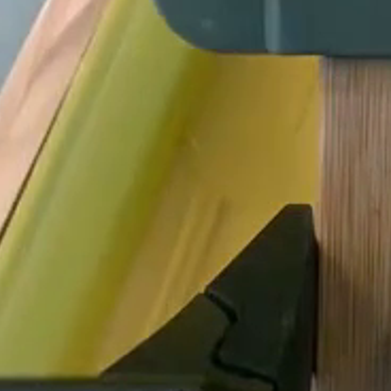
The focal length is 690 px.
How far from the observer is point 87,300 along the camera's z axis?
0.182m

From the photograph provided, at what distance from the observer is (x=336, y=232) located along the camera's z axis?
0.292 ft

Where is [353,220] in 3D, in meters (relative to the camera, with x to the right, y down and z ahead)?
(0.021, 0.003, 0.088)

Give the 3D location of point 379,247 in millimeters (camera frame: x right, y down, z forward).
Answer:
(24, 7, 88)

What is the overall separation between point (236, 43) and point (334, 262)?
31mm

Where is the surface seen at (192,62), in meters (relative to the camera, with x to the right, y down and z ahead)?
(0.000, -0.036, 0.184)

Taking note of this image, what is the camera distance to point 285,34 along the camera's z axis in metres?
0.082

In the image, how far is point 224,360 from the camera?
0.211ft

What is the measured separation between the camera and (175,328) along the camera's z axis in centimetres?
7.2

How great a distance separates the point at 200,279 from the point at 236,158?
0.034m

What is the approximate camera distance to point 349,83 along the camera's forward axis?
3.31 inches

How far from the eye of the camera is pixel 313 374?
0.313ft

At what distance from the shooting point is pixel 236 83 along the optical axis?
0.622 feet

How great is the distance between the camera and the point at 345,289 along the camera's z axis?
0.090 meters

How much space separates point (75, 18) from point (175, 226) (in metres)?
0.065
